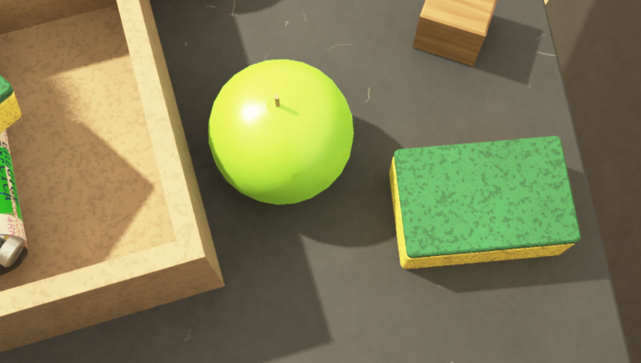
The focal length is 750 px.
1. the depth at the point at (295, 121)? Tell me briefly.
Depth: 37.0 centimeters.
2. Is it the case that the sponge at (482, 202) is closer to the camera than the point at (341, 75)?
Yes.
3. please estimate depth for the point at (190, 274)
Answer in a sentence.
That's 36.8 centimeters.
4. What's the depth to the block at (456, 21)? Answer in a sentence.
I'd say 42.3 centimeters.
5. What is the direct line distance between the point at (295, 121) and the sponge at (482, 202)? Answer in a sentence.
That's roughly 10.8 centimeters.
